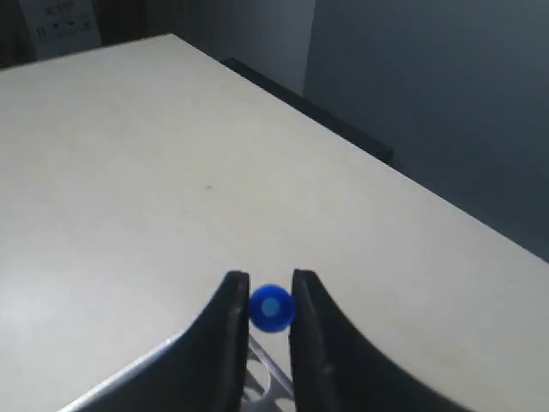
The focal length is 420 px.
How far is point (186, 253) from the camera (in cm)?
38.8
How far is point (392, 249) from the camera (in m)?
0.412
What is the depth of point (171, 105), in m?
0.596
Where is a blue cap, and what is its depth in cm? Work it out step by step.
Location: (272, 307)
Edges: (272, 284), (272, 332)
Span in pixels = 332 − 284 = 48 px
Actual span ≈ 1.2 cm
Distance from the camera = focal length × actual span ÷ span in pixels = 420 × 1.2 ÷ 48 = 10.5 cm
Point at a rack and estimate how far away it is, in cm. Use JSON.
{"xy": [256, 384], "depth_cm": 21.9}
